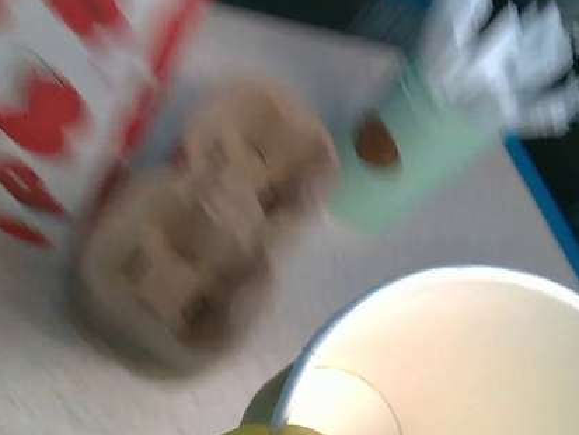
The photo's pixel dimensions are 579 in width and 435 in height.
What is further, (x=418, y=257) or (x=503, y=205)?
(x=503, y=205)

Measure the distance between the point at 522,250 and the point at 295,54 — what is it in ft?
1.195

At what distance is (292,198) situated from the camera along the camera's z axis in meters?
0.376

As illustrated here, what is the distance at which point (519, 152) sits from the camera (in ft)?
2.793

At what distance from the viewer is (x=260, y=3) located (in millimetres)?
646

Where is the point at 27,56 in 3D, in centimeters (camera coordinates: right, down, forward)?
(-11.8, -7.2, 24.4)

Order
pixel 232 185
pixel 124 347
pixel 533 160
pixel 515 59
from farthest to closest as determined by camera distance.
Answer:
pixel 533 160 > pixel 515 59 > pixel 232 185 > pixel 124 347

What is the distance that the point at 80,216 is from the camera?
31.8cm

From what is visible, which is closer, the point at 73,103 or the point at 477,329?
the point at 477,329

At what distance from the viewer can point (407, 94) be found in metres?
0.451

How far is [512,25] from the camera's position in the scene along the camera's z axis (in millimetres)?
476

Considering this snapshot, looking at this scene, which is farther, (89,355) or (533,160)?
(533,160)

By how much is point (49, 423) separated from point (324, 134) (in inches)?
10.40

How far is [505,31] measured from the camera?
47.8 cm

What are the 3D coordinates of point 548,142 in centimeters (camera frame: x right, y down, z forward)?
(38.3, -11.0, 83.0)

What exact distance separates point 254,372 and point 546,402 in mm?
295

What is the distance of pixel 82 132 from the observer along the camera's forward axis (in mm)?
268

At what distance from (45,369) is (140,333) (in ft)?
0.321

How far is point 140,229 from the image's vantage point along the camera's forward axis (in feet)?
1.055

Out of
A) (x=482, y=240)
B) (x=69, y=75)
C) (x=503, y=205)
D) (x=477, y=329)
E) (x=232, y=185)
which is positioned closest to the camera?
(x=477, y=329)

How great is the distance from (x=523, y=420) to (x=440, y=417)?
0.079 ft

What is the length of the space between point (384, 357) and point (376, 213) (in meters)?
0.388

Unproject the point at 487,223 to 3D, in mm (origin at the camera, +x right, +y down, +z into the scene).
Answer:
(239, 9, 671)
